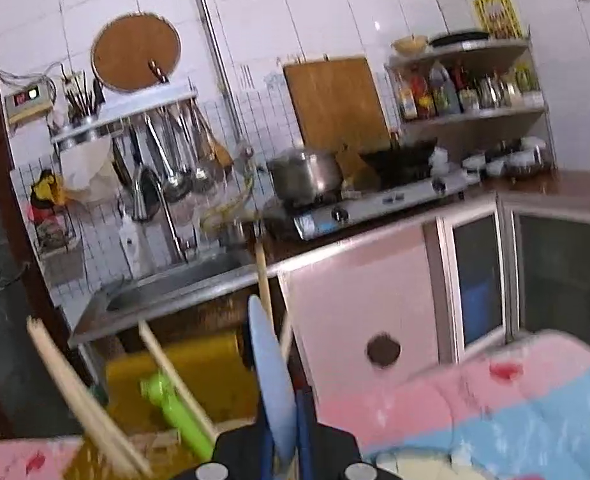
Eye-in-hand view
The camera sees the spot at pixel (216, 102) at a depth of 153 centimeters.
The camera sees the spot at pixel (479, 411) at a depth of 31 centimeters.
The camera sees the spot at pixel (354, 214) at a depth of 122 centimeters.
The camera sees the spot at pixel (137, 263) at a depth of 142 centimeters.
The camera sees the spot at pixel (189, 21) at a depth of 146 centimeters.
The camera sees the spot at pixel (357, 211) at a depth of 123 centimeters.
